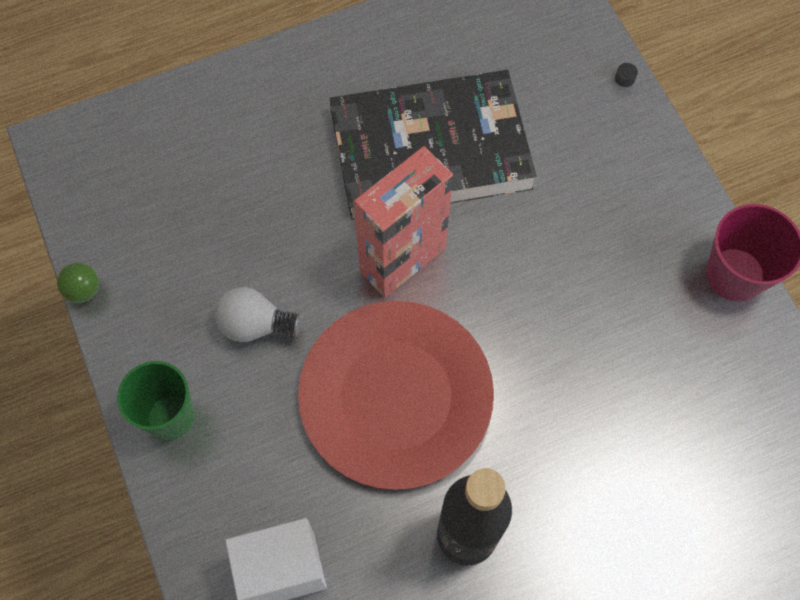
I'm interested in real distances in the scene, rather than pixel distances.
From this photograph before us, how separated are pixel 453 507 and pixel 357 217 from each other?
293mm

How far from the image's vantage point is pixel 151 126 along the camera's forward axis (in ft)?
3.853

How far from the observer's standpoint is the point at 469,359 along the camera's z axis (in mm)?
1057

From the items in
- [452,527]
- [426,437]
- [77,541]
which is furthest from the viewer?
[77,541]

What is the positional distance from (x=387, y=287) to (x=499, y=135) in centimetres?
21.8

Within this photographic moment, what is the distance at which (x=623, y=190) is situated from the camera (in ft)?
3.756

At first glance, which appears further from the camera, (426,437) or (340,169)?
(340,169)

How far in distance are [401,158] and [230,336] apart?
0.272 m

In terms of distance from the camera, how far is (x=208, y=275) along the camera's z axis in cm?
110.6

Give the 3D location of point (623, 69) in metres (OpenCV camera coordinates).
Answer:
(0.259, -0.267, 1.186)

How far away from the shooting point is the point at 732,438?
1.040 metres

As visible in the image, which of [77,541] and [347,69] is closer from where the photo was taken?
[347,69]

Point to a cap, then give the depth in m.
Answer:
(626,74), 1.183 m

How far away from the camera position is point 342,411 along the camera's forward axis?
1.046 metres

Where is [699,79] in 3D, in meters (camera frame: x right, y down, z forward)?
(0.630, -0.464, 2.157)

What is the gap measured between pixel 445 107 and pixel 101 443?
41.19 inches

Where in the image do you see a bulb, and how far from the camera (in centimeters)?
(252, 316), 103.4 centimeters

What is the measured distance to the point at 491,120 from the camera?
1143mm

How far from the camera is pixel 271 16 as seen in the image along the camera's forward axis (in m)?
2.214
